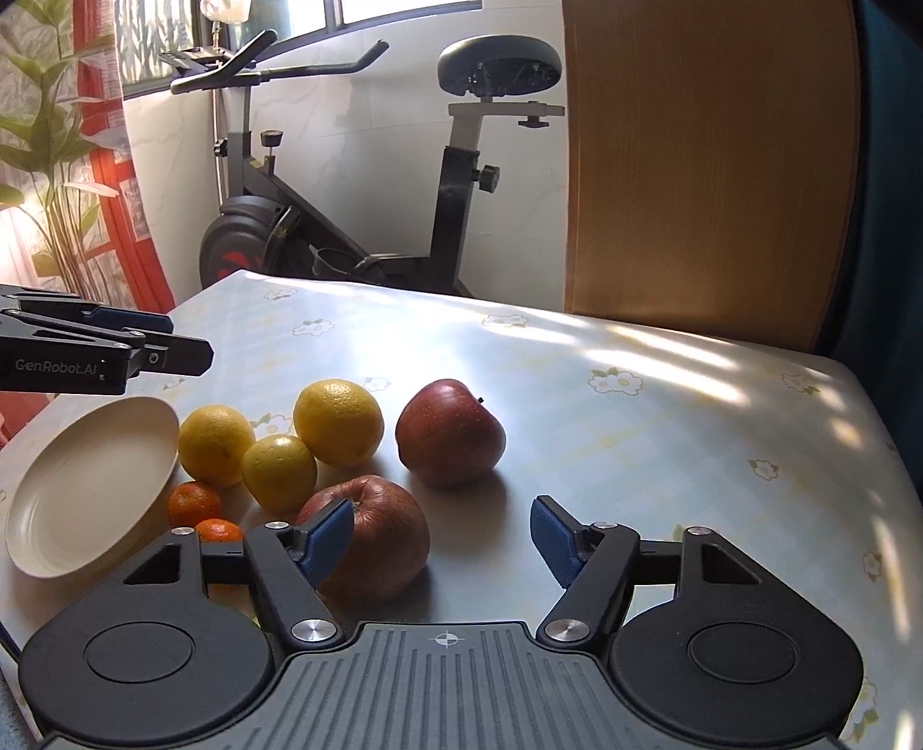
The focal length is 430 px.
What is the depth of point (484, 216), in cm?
104.4
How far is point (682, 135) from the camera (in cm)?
30.4
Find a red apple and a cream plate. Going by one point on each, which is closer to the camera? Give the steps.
Red apple: at (450, 441), depth ≈ 22.8 cm
Cream plate: at (85, 501), depth ≈ 25.6 cm
Depths: 22.8 < 25.6
Closer to the camera: red apple
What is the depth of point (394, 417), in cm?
32.1
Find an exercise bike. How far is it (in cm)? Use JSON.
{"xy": [267, 230], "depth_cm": 94.1}
